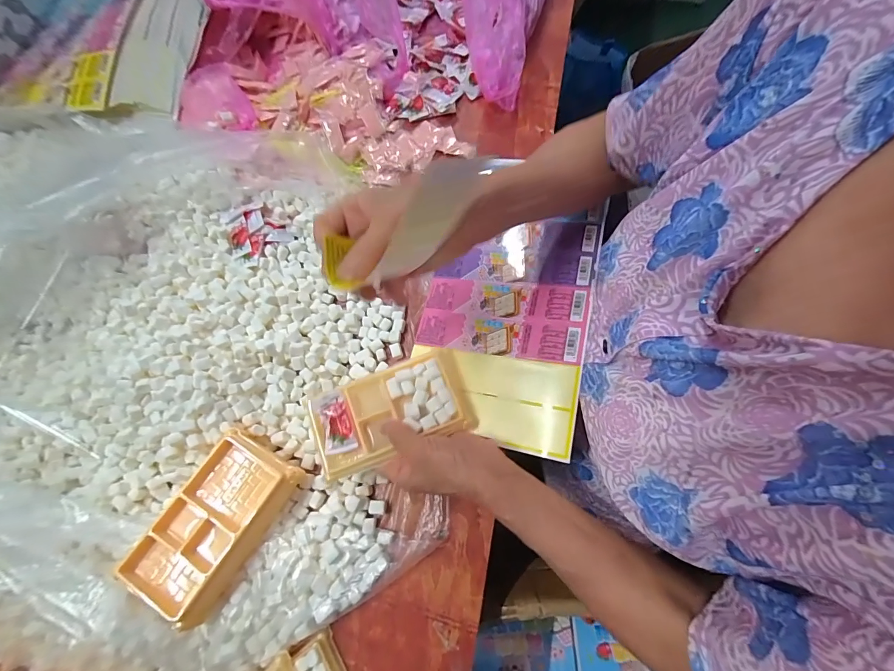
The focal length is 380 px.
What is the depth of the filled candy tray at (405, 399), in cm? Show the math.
Opposite edges: (315, 443), (463, 384)
Physical size ≈ 14.8 cm
Size in pixels = √((463 - 315)² + (443 - 384)²) = 159 px
Distance from the camera = focal length · physical size / size in pixels = 380 · 14.8 / 159 = 35.4 cm
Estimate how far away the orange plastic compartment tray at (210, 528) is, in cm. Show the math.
Opposite edges: (274, 454), (151, 607)
Physical size ≈ 17.4 cm
Size in pixels = √((274 - 151)² + (607 - 454)²) = 196 px
Distance from the camera = focal length · physical size / size in pixels = 380 · 17.4 / 196 = 33.7 cm
